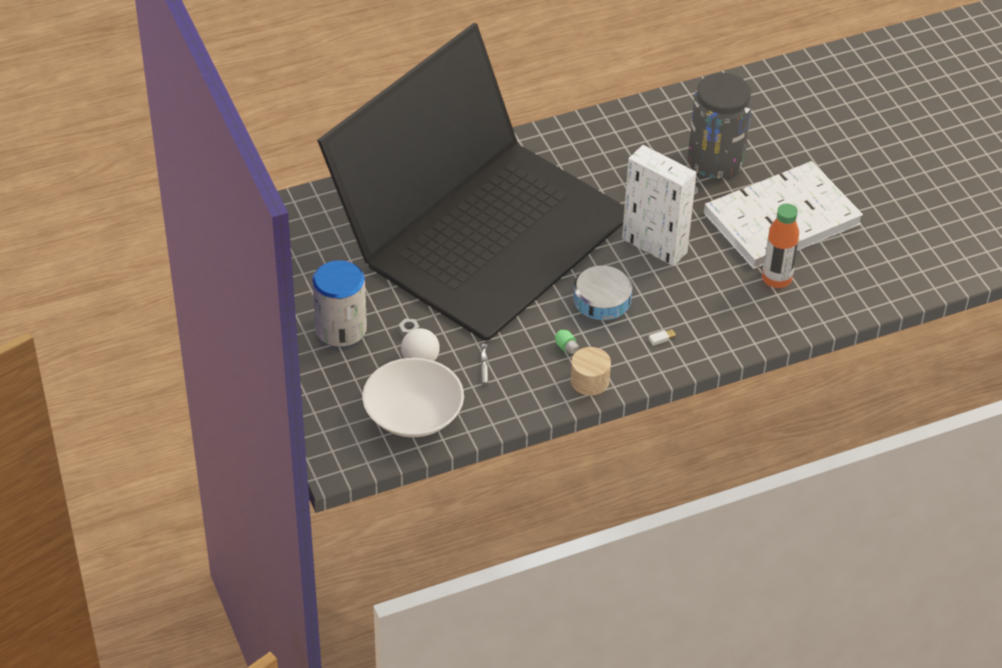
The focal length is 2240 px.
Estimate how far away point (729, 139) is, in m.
3.42
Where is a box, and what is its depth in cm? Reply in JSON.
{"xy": [658, 205], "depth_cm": 328.7}
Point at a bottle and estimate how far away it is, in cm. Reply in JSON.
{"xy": [781, 247], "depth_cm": 326.4}
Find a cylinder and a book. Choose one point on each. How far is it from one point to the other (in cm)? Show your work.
Cylinder: at (590, 371), depth ~ 315.3 cm
Book: at (761, 202), depth ~ 341.8 cm
Offset across the image ~ 37.0 cm
Depth offset = 341.8 - 315.3 = 26.5 cm
Distance = sqrt(offset across the image**2 + depth offset**2) = sqrt(37.0**2 + 26.5**2) = 45.5 cm
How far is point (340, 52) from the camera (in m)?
5.07
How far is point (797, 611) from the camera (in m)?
3.19
